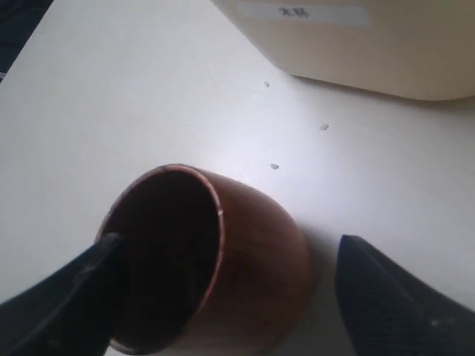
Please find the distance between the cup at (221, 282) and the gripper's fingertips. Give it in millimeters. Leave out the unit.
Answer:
10
